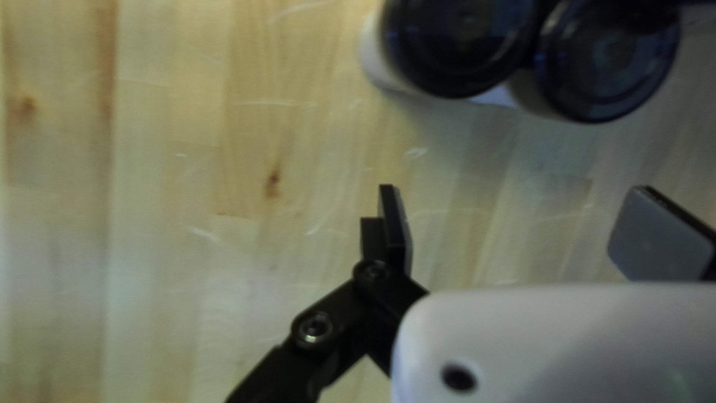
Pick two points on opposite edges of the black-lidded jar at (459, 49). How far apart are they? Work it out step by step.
Actual size ≈ 4.3 cm
Edges: (381, 49), (528, 49)
Size in pixels = 528 - 381 = 147 px
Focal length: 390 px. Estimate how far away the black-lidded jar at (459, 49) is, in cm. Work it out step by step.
Distance = focal length * actual size / size in pixels = 390 * 4.3 / 147 = 11.4 cm
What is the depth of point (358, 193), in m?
0.238
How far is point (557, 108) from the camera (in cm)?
12.3
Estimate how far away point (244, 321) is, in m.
0.256
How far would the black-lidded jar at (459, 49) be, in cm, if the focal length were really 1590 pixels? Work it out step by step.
Distance = focal length * actual size / size in pixels = 1590 * 4.3 / 147 = 46.5 cm
